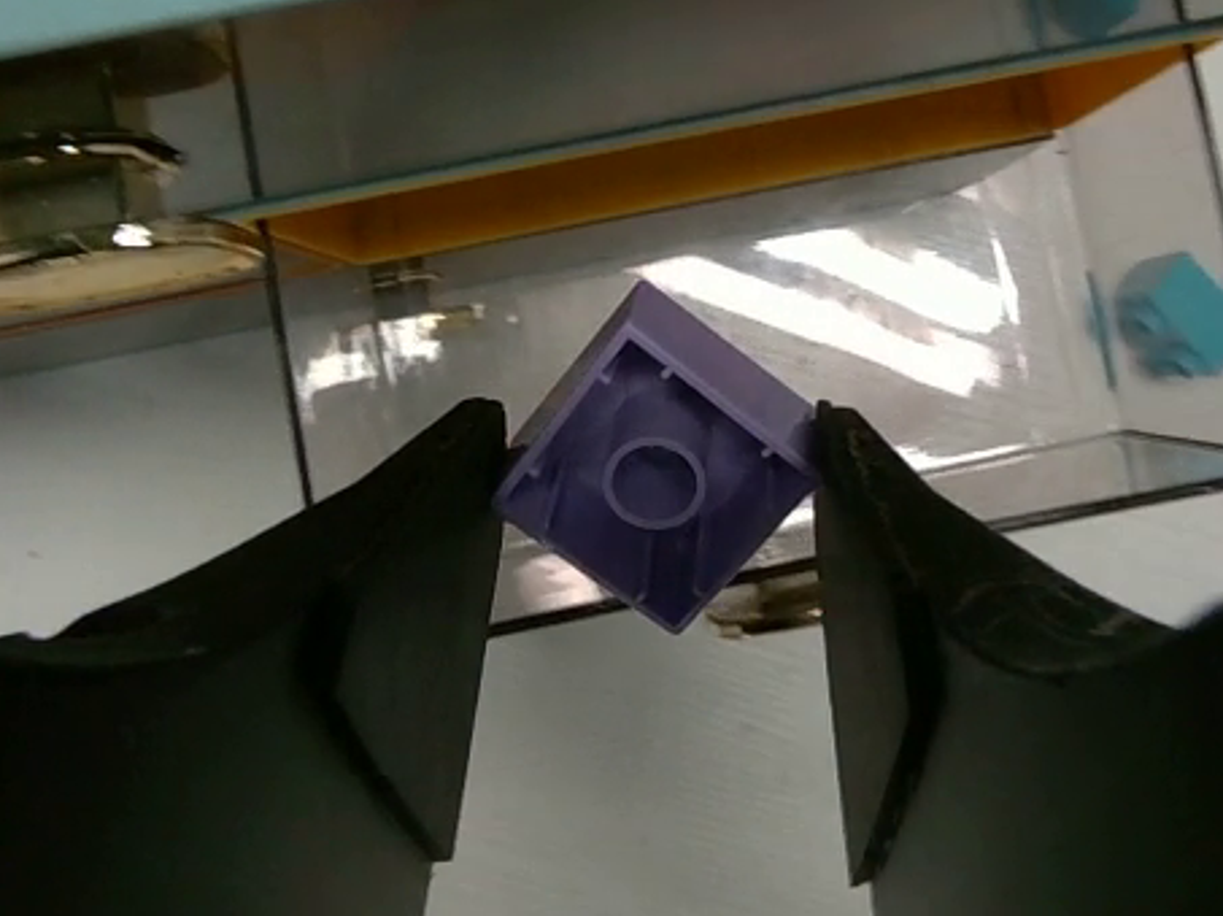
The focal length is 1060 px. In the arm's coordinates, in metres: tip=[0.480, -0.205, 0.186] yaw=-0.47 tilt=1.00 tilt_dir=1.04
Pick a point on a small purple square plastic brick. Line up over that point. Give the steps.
Small purple square plastic brick: pixel (660, 485)
Spot straight below the gripper: (659, 429)
Offset right in the picture ≈ -0.001 m
Offset up in the picture ≈ -0.007 m
Picture right, in the arm's axes = (cos(yaw), sin(yaw)) = (cos(-0.47), sin(-0.47)) = (0.892, -0.453)
Picture up, in the arm's axes = (-sin(yaw), cos(yaw)) = (0.453, 0.892)
Move = offset right × picture right + offset up × picture up = -0.001 × (0.892, -0.453) + (-0.007) × (0.453, 0.892) = (-0.004, -0.006) m
Target = tip + move = (0.480, -0.205) + (-0.004, -0.006) = (0.476, -0.211) m
Distance to move = √((-0.004)² + (-0.006)²) = 0.007 m
Lined up before the move (within 0.02 m)? 0.007 < 0.02, so yes
